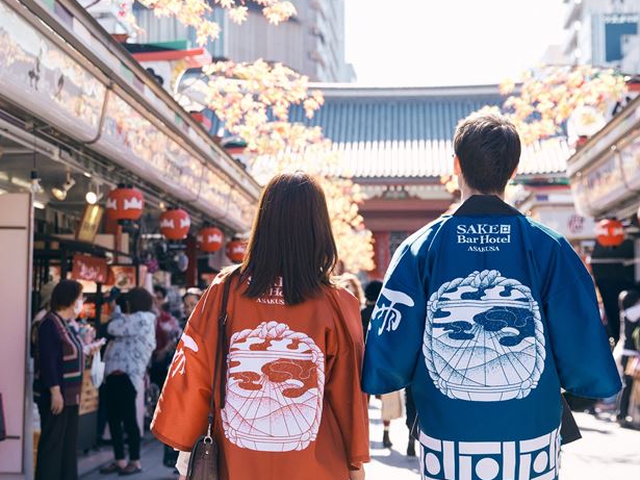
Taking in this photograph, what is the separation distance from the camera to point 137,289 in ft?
31.1

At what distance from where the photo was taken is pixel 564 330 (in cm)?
333

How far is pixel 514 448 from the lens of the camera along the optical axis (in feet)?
10.6

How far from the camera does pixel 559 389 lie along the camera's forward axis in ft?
11.0

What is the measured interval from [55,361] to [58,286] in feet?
2.09

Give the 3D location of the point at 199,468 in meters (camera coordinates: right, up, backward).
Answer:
(-0.40, -0.75, -3.24)

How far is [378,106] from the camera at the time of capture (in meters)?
35.4

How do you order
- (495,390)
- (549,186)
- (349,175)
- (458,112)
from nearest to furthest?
(495,390) < (549,186) < (349,175) < (458,112)

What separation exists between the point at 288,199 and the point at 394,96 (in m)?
32.2

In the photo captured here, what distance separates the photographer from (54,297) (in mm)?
7943

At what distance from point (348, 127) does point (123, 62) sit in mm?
25630

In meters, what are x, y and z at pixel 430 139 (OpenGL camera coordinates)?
(3.74, 3.43, -33.28)

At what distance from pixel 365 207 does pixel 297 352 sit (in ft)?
87.9

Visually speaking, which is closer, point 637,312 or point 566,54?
point 637,312

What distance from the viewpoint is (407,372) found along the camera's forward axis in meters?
3.35

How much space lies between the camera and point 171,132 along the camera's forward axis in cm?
1087

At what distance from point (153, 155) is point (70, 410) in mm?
3187

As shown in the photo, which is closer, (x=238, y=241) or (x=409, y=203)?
(x=238, y=241)

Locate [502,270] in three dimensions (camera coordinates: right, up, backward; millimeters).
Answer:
(620, -102, -3358)

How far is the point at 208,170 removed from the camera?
13.6 metres

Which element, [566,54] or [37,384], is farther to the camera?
[566,54]

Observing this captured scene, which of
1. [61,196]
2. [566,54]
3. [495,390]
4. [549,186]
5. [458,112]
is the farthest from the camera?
[566,54]

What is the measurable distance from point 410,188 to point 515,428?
2690 cm
